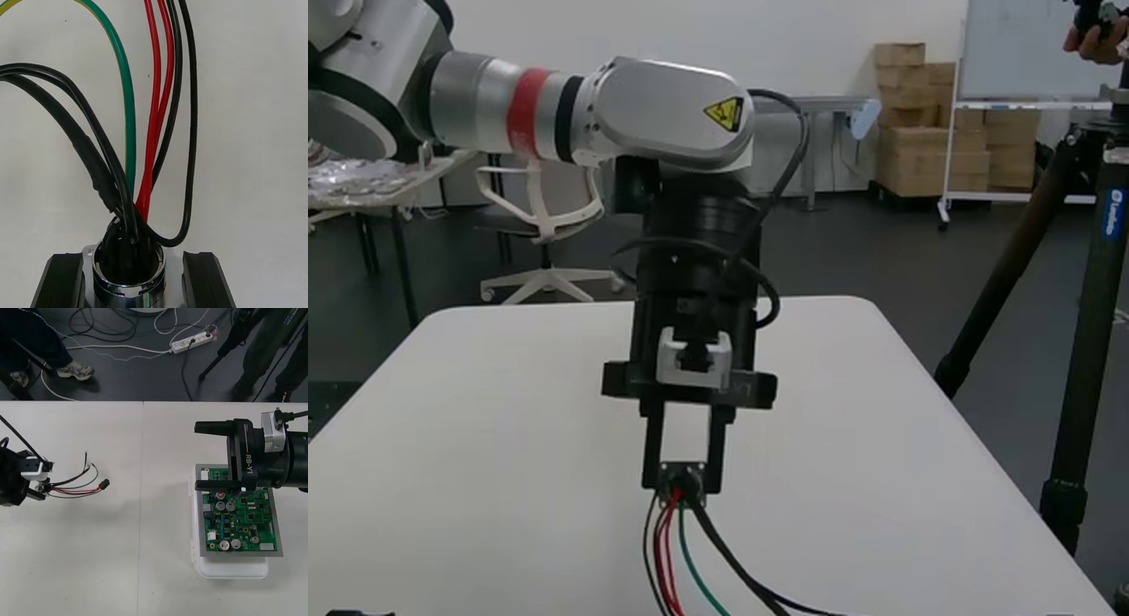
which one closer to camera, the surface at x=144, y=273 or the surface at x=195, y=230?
The surface at x=144, y=273.

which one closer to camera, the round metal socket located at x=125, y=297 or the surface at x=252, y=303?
The round metal socket located at x=125, y=297.

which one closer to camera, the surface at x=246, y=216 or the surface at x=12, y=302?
The surface at x=12, y=302.

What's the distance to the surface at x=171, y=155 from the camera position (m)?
0.214 m.

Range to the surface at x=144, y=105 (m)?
0.214 m.

